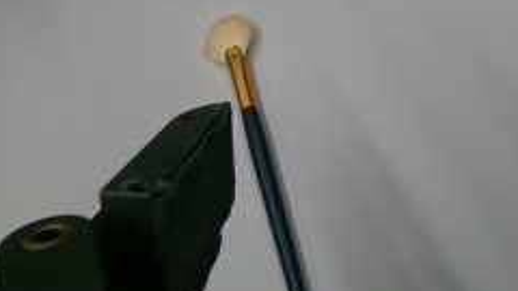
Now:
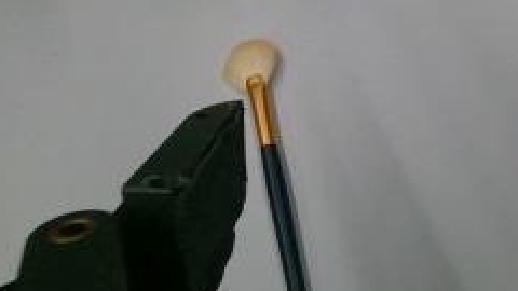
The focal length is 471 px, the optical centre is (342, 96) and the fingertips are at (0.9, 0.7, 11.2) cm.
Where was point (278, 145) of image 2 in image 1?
[260, 112]
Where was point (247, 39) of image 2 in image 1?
[225, 15]
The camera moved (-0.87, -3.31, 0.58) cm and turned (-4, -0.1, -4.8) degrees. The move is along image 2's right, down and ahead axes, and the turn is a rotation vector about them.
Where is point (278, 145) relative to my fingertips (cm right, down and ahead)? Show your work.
In image 1: (260, 112)
Lens distortion: small
Without the rotation = (260, 112) rotated by (4, 0.1, 4.8) degrees = (261, 72)
Disparity in y = 72 − 145 = -73 px
Pixels from centre = 72 − 96 = -24 px
Depth = (focal length × move down − pixels from centre × move ahead) ÷ disparity = (471 × (-3.31) − (-24) × 0.58) ÷ (-73) = (-1559.01 − (-13.92)) ÷ (-73) = -1545.09 ÷ (-73) = 21.2 cm
Right of the camera = (x − centre x) × depth ÷ focal length = (278 − 342) × 21.2 ÷ 471 = -2.9 cm
Down from the camera = (y − centre y) × depth ÷ focal length = (145 − 96) × 21.2 ÷ 471 = 2.2 cm
From the fingertips = (right, down, depth) − fingertips = (-2.9, 2.2, 21.2) − (0.9, 0.7, 11.2) = (-3.8, 1.5, 10.0) cm
Between the fingers? no
